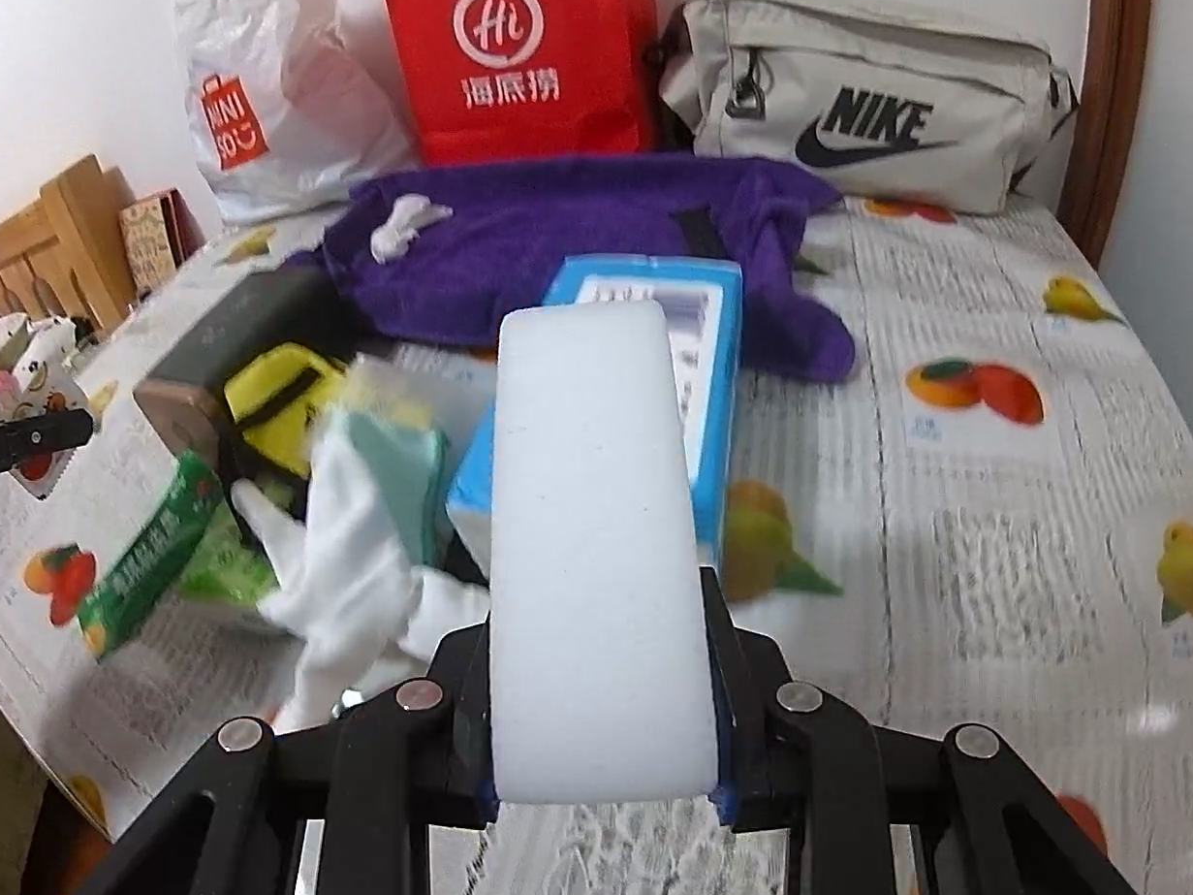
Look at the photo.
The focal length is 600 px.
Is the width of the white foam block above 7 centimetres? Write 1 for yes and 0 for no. 0
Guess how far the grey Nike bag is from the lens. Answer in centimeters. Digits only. 38.7
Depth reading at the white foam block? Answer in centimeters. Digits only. 7.9
